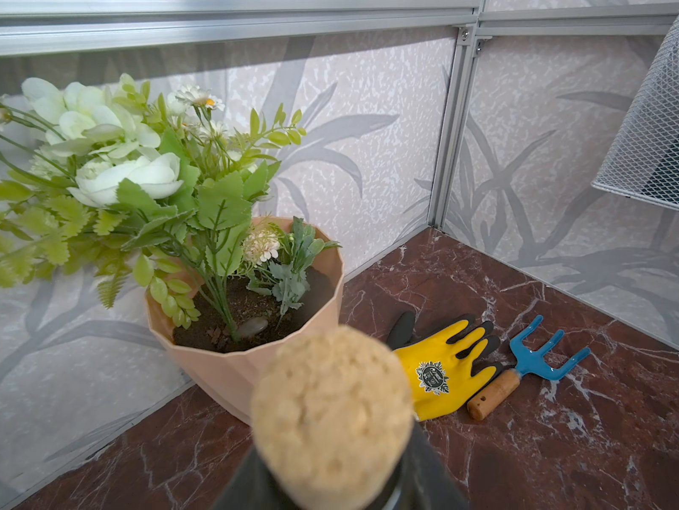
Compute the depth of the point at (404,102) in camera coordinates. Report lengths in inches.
Approximately 19.9in.
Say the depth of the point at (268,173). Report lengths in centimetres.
Depth: 24.8cm.
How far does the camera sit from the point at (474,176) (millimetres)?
Looks like 625mm.
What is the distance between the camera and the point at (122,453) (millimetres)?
It's about 343mm away.
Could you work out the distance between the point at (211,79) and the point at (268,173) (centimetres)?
Roughly 13.6cm in a straight line.
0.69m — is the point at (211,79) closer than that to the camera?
Yes.
